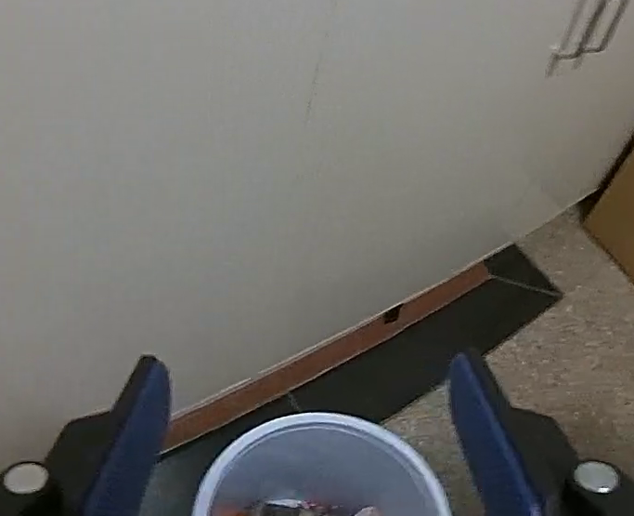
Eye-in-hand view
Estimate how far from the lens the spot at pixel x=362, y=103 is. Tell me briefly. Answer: Around 0.457 m.
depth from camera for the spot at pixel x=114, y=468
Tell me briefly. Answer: 0.084 m, roughly.
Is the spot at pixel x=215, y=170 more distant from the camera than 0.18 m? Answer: Yes
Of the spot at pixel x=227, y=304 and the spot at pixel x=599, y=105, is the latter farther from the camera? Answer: Yes
